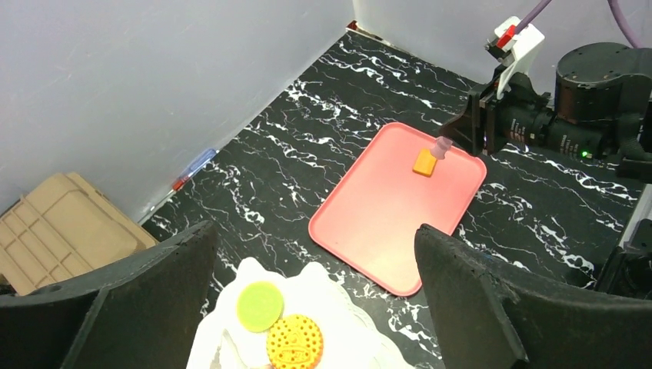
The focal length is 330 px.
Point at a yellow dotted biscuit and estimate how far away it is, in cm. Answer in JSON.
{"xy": [295, 340], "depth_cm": 28.1}
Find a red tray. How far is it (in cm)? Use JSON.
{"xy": [384, 200], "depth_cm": 62.0}
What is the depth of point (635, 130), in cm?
30.6
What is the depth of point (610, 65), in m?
0.29
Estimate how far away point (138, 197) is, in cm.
66.7
